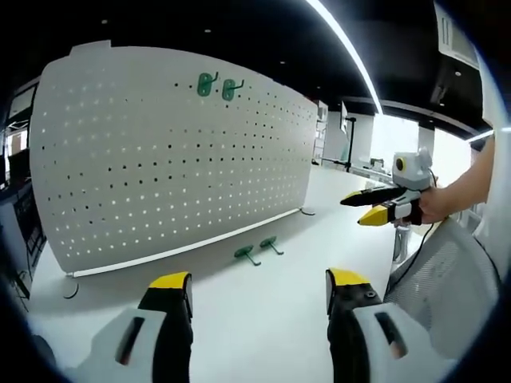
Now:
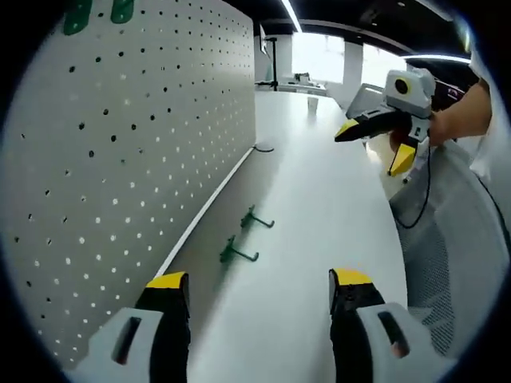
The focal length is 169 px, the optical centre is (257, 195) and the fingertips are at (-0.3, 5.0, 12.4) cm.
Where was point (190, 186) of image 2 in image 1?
[231, 211]
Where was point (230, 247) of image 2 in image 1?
[246, 252]
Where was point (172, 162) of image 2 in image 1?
[223, 191]
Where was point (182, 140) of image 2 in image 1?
[238, 180]
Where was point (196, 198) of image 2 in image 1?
[232, 221]
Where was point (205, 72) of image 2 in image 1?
[271, 142]
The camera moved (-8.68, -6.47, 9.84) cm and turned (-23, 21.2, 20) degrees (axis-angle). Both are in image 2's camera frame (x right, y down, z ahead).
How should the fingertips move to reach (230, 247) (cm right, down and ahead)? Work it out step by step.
Match in image 1: (246, 252)
Lens distortion: small
Corrected for the turn = (246, 252) rotated by (23, -21.2, -20) degrees = (191, 196)
Parallax in y = 196 - 247 = -51 px
Pixels from centre = 196 - 195 = 1 px
Depth = (focal length × move down - pixels from centre × move ahead) / parallax = (169 × (-6.47) - 1 × 9.84) / (-51) = (-1093.43 - 9.84) / (-51) = -1103.27 / (-51) = 21.6 cm
Right of the camera ≈ -3.5 cm
Down from the camera ≈ 7.0 cm
From the fingertips = (right, down, depth) - fingertips = (-3.5, 7.0, 21.6) - (-0.3, 5.0, 12.4) = (-3.2, 2.0, 9.2) cm
Would closing now pinch that exact spot? no
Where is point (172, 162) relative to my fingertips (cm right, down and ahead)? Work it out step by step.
Match in image 1: (223, 191)
Lens distortion: too large to triangulate
Estimated depth ≈ 18.6 cm
Right of the camera ≈ -10.5 cm
Down from the camera ≈ -4.0 cm
From the fingertips = (right, down, depth) - fingertips = (-10.5, -4.0, 18.6) - (-0.3, 5.0, 12.4) = (-10.2, -9.0, 6.2) cm
Would closing now pinch that exact spot? no
